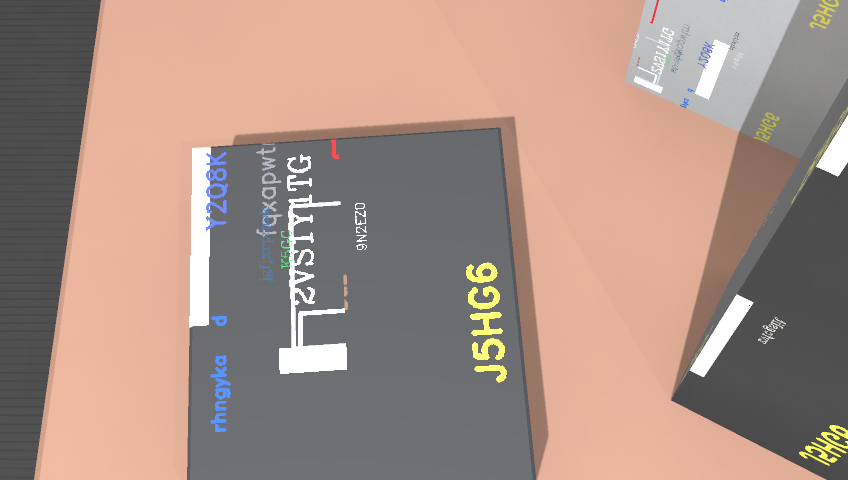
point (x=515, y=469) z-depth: 245 mm
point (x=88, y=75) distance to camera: 1274 mm
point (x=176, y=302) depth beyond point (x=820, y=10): 40 mm
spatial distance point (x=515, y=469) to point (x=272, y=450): 51 mm
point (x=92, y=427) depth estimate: 281 mm
